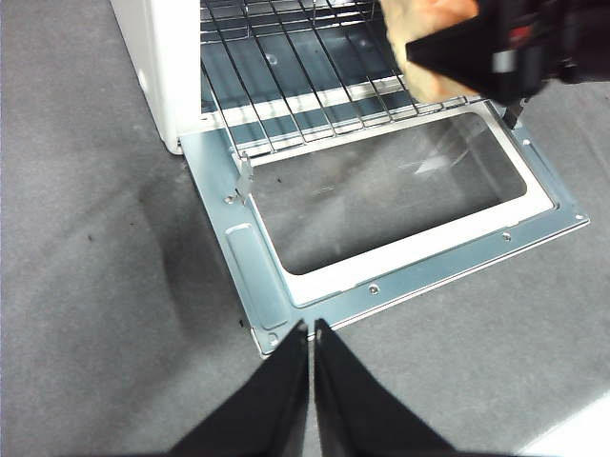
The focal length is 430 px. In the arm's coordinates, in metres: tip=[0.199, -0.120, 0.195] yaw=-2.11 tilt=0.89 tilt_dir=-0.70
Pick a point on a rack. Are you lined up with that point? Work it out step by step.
Rack: at (286, 57)
Spot straight below the gripper: (259, 400)
Error right in the image ≈ 0.003 m
Error up in the image ≈ 0.280 m
Image right, in the arm's axes = (cos(yaw), sin(yaw)) = (cos(-2.11), sin(-2.11)) = (-0.513, -0.858)
Image up, in the arm's axes = (-sin(yaw), cos(yaw)) = (0.858, -0.513)
Move = error right × image right + error up × image up = 0.003 × (-0.513, -0.858) + 0.280 × (0.858, -0.513) = (0.239, -0.146) m
Target = tip + move = (0.199, -0.120) + (0.239, -0.146) = (0.438, -0.266) m
Distance to move = √(0.239² + (-0.146)²) = 0.280 m
Lined up (within 0.02 m)? 0.280 ≥ 0.02, so no
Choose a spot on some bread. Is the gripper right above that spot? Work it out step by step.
Bread: at (419, 24)
Spot straight below the gripper: (259, 400)
Error right in the image ≈ 0.073 m
Error up in the image ≈ 0.200 m
Image right, in the arm's axes = (cos(yaw), sin(yaw)) = (cos(-2.11), sin(-2.11)) = (-0.513, -0.858)
Image up, in the arm's axes = (-sin(yaw), cos(yaw)) = (0.858, -0.513)
Move = error right × image right + error up × image up = 0.073 × (-0.513, -0.858) + 0.200 × (0.858, -0.513) = (0.134, -0.165) m
Target = tip + move = (0.199, -0.120) + (0.134, -0.165) = (0.333, -0.285) m
Distance to move = √(0.134² + (-0.165)²) = 0.213 m
Lined up (within 0.02 m)? 0.213 ≥ 0.02, so no
